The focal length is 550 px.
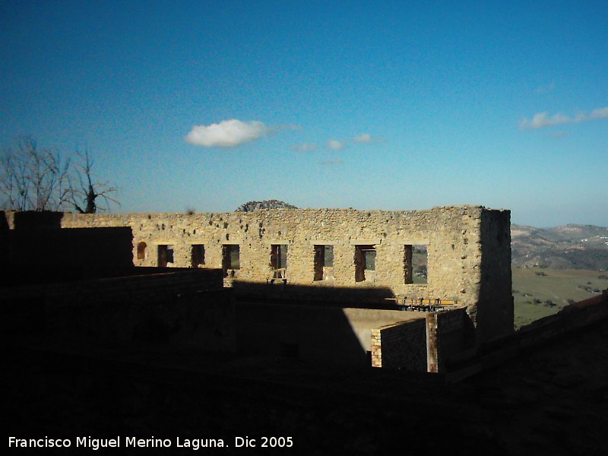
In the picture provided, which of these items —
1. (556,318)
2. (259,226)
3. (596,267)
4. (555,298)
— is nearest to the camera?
(556,318)

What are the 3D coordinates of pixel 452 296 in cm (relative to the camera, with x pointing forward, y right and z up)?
(1584, 432, -198)

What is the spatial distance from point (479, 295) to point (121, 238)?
10.8m

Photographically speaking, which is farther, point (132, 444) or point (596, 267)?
point (596, 267)

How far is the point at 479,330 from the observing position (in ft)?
50.8

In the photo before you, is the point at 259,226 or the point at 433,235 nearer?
the point at 433,235

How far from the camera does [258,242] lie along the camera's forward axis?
762 inches

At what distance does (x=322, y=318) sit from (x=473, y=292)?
520 cm

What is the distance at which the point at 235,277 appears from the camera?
19.8 metres

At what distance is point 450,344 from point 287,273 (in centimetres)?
664

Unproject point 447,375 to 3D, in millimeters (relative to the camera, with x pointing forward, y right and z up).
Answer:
(3502, 920, -944)

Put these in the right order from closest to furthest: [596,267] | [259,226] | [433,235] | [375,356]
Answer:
1. [375,356]
2. [433,235]
3. [259,226]
4. [596,267]

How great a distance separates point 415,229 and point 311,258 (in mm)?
3814

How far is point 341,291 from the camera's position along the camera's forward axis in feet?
58.2

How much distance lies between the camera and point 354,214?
17.5 metres

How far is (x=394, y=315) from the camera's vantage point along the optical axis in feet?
40.5

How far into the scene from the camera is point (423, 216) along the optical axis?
53.4 ft

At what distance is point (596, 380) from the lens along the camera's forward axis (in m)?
3.41

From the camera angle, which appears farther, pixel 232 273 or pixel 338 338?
pixel 232 273

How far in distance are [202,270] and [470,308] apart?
28.6 feet

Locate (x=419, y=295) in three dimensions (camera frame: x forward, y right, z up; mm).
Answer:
(16375, 3457, -2019)

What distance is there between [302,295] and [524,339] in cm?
1431

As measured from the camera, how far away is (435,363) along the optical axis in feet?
42.2
